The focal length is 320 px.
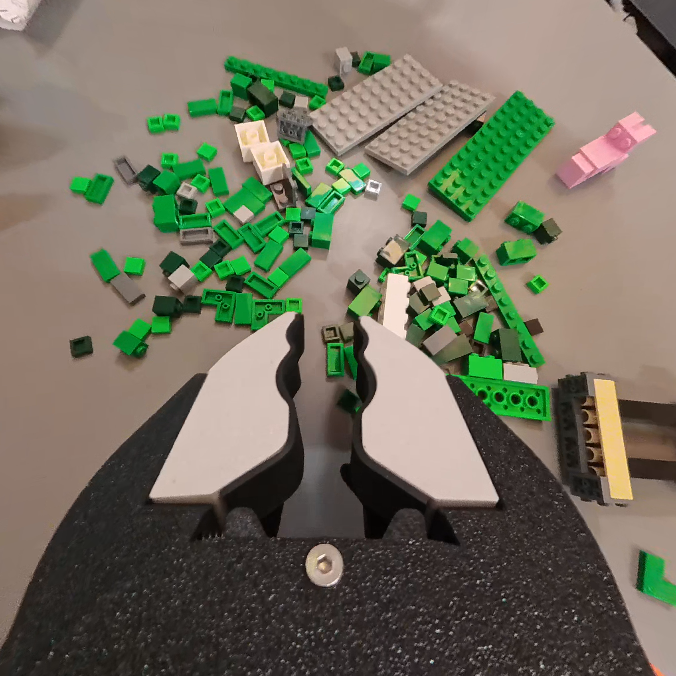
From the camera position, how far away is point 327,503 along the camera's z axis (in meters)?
0.138

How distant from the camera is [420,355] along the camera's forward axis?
4.04 inches

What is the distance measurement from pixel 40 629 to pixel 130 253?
0.156 m

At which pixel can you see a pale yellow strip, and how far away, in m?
(613, 441), 0.137 m

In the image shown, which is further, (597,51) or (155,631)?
(597,51)

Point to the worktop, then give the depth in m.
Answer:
[48, 437], 0.133 m

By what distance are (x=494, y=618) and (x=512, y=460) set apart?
34 millimetres

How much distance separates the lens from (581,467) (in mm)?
141

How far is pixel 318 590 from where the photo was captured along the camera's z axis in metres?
0.046

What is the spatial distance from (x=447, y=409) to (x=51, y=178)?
0.224 meters

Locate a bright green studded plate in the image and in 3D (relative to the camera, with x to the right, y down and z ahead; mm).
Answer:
[492, 155], at (90, -107, 194)

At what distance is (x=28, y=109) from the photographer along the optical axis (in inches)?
6.96

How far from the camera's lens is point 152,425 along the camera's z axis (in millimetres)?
75

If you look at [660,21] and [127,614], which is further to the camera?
[660,21]

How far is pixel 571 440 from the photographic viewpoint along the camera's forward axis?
0.490 feet

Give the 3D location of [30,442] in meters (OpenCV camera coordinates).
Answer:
(-0.131, 0.045, 0.132)

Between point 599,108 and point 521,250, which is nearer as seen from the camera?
point 521,250

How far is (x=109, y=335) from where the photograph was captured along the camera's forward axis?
14.8cm

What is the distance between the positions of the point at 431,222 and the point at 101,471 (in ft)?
0.594

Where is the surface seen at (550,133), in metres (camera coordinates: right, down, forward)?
(0.133, -0.128, 0.209)
